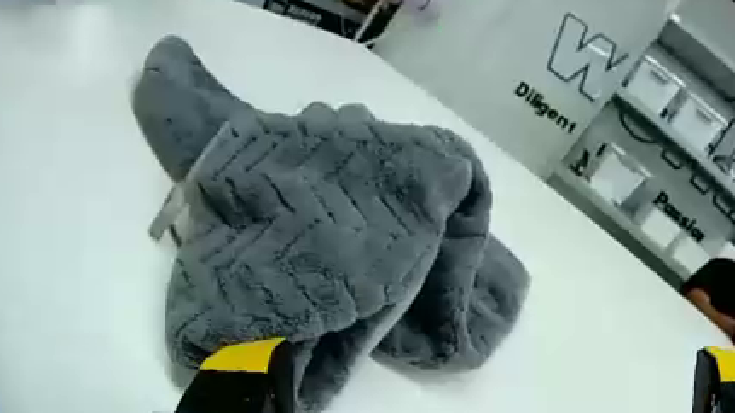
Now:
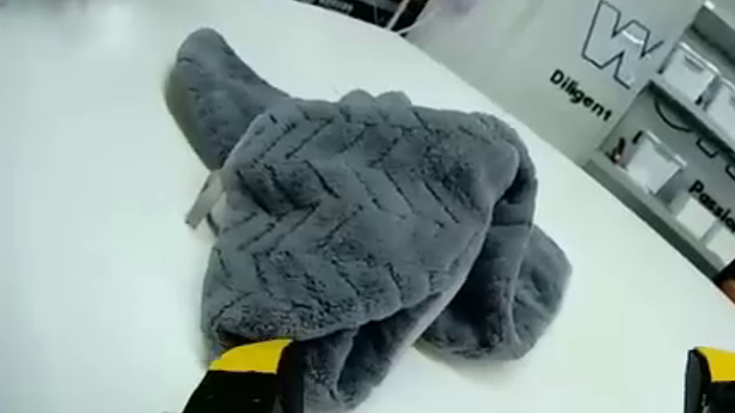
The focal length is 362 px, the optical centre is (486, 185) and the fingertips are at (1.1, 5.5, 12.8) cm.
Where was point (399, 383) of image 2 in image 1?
[358, 392]
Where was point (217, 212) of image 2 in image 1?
[180, 224]
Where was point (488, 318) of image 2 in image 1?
[442, 328]
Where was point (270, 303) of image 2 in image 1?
[232, 317]
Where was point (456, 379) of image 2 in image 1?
[413, 389]
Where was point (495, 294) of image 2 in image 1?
[449, 305]
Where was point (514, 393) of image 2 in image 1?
[473, 402]
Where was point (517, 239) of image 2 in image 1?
[471, 251]
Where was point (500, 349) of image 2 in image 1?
[456, 358]
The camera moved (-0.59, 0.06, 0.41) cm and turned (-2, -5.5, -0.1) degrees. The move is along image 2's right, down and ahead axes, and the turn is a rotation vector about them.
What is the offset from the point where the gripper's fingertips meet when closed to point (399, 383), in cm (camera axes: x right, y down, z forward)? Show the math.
Match in image 1: (358, 392)
Lens distortion: too large to triangulate
Depth ≈ 14.9 cm
Right of the camera ≈ -4.1 cm
Down from the camera ≈ 9.3 cm
Offset = (right, down, depth) − fingertips = (-4.1, 9.3, 14.9) − (1.1, 5.5, 12.8) = (-5.2, 3.8, 2.1) cm
If I closed now, would that point be between the fingertips? no
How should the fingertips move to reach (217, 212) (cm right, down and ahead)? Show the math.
Match in image 1: (180, 224)
Lens distortion: too large to triangulate
Depth ≈ 14.4 cm
Right of the camera ≈ -13.5 cm
Down from the camera ≈ 1.3 cm
Offset = (right, down, depth) − fingertips = (-13.5, 1.3, 14.4) − (1.1, 5.5, 12.8) = (-14.6, -4.2, 1.6) cm
If I closed now, would that point be between the fingertips? no
